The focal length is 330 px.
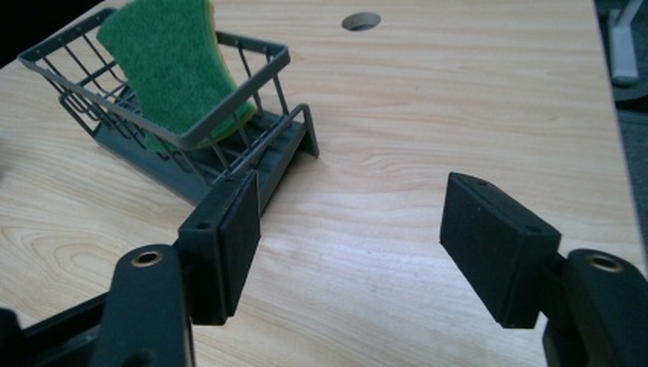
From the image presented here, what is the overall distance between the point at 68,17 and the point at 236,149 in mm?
668

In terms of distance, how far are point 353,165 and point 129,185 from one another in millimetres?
207

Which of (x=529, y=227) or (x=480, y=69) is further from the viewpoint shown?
(x=480, y=69)

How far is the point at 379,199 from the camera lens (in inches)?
9.80

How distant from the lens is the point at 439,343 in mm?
184

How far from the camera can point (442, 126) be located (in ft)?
0.936

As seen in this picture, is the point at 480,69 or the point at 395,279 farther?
the point at 480,69

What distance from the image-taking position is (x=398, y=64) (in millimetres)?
349

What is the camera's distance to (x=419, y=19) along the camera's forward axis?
399 mm

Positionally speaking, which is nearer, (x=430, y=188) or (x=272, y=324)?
(x=272, y=324)

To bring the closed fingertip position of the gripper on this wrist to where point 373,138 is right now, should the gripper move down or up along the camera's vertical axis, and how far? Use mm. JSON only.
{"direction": "up", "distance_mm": 46}

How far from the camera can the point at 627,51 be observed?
1.152m

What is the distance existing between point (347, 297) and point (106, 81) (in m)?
0.432

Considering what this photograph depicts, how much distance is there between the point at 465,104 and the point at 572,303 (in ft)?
0.869

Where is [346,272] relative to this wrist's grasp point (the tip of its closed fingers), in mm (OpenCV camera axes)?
(6, 52, 106)

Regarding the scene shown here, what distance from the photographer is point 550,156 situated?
24.7 centimetres

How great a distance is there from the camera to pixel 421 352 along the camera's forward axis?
7.19 inches

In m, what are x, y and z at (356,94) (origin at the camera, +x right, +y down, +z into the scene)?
(0.033, -0.089, 0.332)

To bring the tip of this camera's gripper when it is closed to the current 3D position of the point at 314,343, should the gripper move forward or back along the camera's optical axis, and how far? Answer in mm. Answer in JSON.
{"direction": "forward", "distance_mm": 82}

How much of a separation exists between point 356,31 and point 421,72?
11.8 cm

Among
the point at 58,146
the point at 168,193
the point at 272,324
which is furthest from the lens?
the point at 58,146

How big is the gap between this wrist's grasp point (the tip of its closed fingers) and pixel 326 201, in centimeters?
14.4

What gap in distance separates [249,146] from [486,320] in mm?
177

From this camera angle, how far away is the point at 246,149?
8.86 inches

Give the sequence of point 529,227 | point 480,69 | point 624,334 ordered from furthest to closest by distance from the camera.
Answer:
point 480,69, point 529,227, point 624,334

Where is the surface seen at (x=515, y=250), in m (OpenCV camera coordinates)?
(0.042, 0.015, 0.072)

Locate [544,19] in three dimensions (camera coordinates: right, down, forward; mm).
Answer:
(239, -177, 356)
